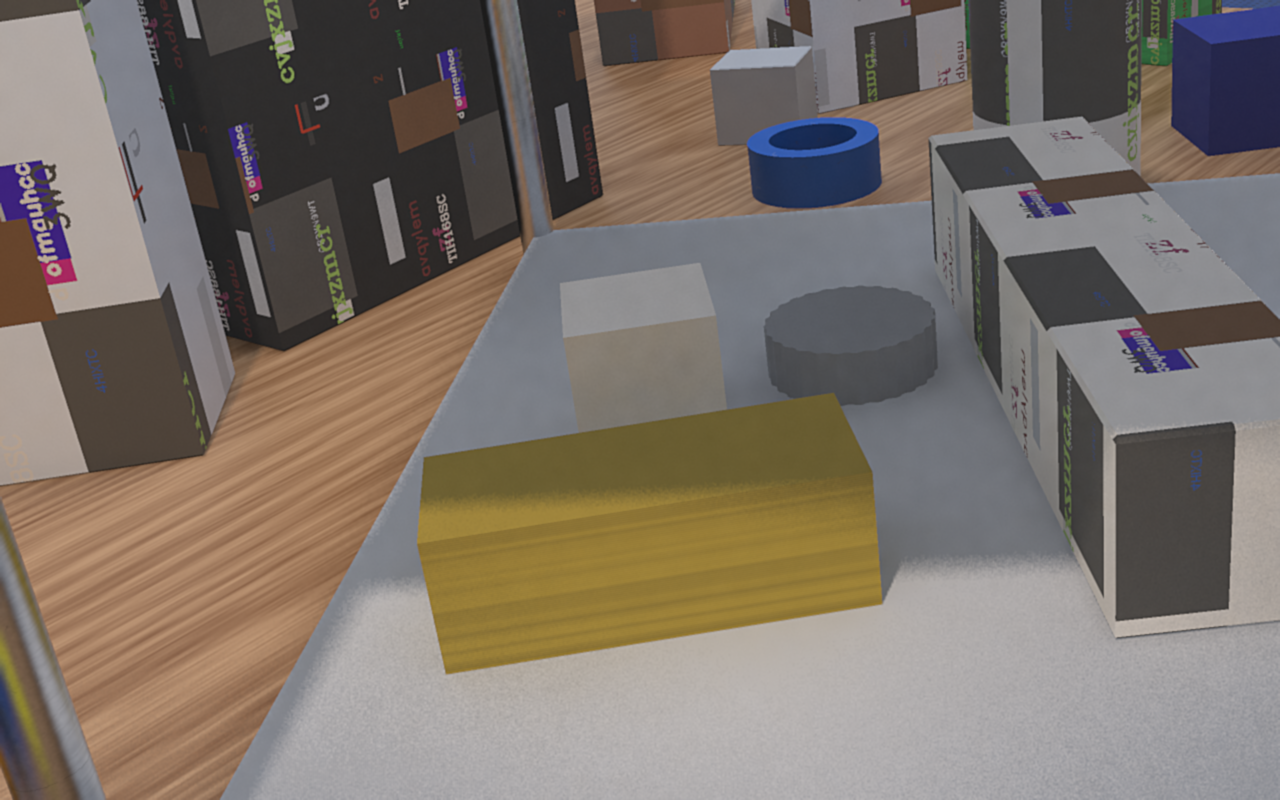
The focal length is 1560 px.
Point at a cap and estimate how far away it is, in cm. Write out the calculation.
Pixel: (852, 344)
Edge pixels: (766, 350), (936, 341)
Span in the image = sqrt((936 - 766)^2 + (350 - 341)^2) = 170 px
Physical span ≈ 4.1 cm
Distance = focal length * physical span / span in the image = 1560 * 4.1 / 170 = 37.6 cm
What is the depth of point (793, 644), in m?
0.287
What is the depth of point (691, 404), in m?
0.353
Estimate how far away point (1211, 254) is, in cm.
32.3
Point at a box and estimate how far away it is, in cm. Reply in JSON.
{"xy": [1119, 370], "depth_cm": 28.1}
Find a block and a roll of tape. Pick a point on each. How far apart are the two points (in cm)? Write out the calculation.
Block: pixel (761, 91), depth ≈ 61.9 cm
Roll of tape: pixel (816, 168), depth ≈ 54.5 cm
Offset in the image plane ≈ 4.4 cm
Depth offset = 61.9 - 54.5 = 7.4 cm
Distance = sqrt(offset in the image plane^2 + depth offset^2) = sqrt(4.4^2 + 7.4^2) = 8.6 cm
